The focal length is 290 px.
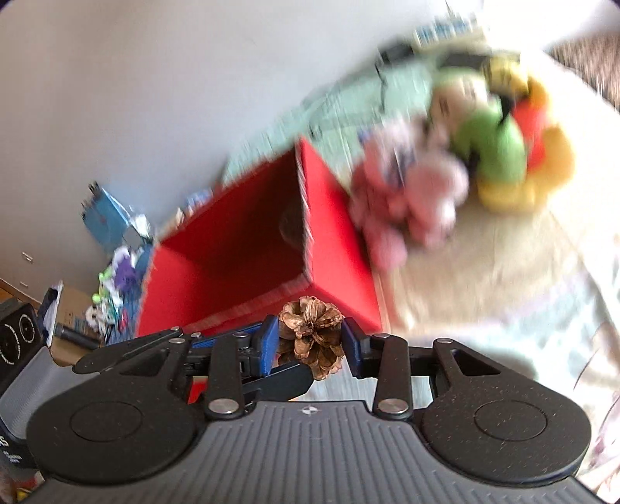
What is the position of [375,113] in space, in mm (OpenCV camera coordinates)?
(108, -234, 448)

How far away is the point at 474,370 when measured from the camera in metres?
0.070

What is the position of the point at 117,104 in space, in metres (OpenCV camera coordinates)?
(-0.518, -0.389, 0.565)

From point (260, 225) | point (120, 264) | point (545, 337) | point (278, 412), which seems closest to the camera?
point (278, 412)

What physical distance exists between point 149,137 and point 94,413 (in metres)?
0.818

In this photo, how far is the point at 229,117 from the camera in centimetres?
64.5

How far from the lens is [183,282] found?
0.344 metres

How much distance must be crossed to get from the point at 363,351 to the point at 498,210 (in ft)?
0.699

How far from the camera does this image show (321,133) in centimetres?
51.0

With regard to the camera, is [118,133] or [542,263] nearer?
[542,263]

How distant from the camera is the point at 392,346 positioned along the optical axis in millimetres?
87

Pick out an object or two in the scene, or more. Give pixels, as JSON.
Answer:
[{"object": "brown scaly pinecone", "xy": [313, 341]}, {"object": "open red fabric box", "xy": [341, 248]}]

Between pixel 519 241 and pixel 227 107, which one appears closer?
pixel 519 241

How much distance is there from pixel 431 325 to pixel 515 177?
5.67 inches

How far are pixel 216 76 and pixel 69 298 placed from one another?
1041 millimetres

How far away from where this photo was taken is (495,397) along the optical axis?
52 mm

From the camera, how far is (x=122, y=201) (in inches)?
32.60

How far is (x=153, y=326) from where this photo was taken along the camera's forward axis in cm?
27.2
